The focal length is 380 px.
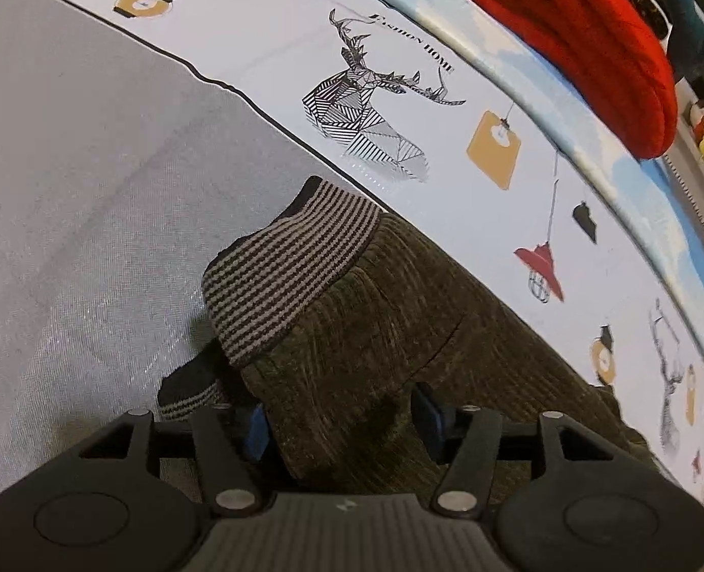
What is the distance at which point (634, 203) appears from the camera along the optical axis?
0.561m

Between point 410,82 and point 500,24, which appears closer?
point 410,82

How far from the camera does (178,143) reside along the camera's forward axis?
8.89 inches

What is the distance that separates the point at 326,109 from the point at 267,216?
122mm

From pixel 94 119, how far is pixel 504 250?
0.357 meters

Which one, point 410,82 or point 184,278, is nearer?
point 184,278

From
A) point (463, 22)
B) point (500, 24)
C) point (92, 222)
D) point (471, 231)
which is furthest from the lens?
point (500, 24)

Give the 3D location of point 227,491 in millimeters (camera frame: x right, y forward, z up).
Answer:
(-23, 60, -38)

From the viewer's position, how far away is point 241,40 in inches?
11.14

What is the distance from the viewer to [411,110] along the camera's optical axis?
342 millimetres

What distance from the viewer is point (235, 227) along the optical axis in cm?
22.5

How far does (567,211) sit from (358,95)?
0.294 m

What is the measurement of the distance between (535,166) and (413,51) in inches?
8.02

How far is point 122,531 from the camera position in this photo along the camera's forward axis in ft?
0.143

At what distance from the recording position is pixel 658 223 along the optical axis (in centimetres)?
60.0

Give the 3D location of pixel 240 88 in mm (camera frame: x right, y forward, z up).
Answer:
(-88, 264, 158)

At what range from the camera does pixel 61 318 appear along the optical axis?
160mm

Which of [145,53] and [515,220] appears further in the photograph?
[515,220]

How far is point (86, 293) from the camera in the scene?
17.1cm

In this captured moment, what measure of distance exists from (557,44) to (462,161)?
518 mm

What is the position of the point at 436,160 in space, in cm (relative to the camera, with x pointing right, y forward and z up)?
(7.8, 32.9, 11.6)

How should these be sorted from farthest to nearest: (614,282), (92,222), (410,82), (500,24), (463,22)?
(500,24), (463,22), (614,282), (410,82), (92,222)

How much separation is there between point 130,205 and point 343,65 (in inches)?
9.60
